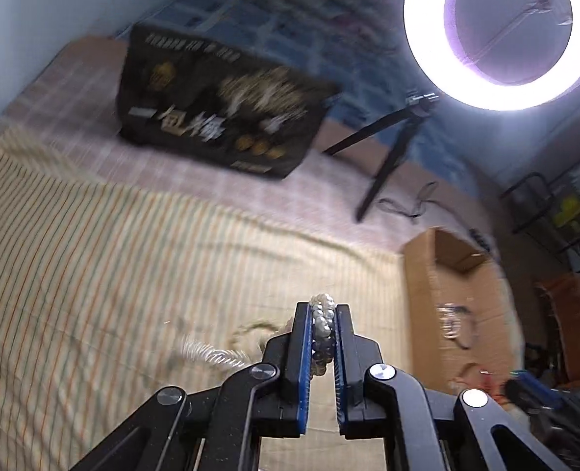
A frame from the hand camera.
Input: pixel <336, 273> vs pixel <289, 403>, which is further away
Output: Pixel <336, 273> is the more distant one.
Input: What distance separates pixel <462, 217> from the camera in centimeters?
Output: About 59.4 centimeters.
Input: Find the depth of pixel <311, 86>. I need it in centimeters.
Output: Depth: 29.4 centimeters.
